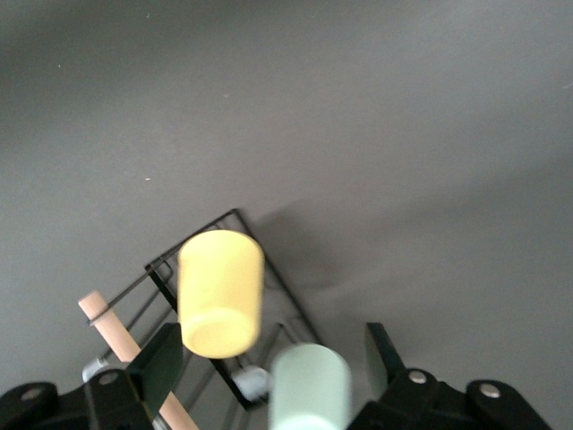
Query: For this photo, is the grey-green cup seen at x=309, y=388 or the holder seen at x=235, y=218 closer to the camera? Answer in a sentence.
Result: Pretty sure it's the grey-green cup.
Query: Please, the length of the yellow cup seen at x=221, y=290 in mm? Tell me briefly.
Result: Looks like 101 mm.
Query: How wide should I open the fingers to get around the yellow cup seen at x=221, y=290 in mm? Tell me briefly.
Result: Somewhere near 66 mm.
